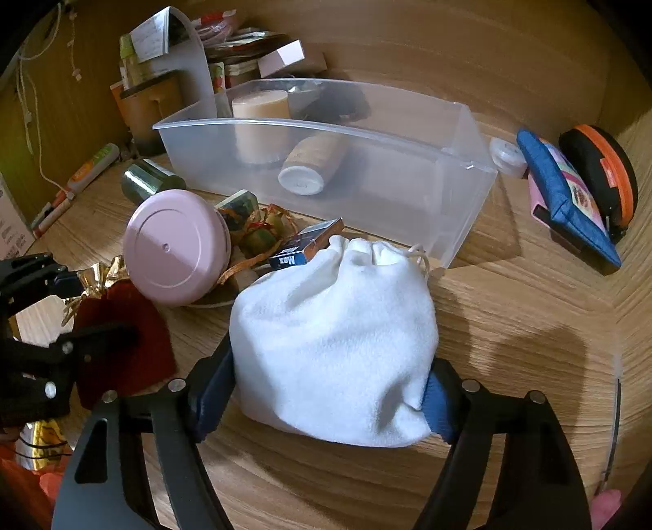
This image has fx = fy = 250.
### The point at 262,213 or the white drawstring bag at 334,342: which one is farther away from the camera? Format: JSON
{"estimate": "point at 262,213"}

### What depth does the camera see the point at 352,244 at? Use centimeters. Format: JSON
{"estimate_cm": 11}

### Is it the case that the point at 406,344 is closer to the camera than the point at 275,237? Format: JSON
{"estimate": true}

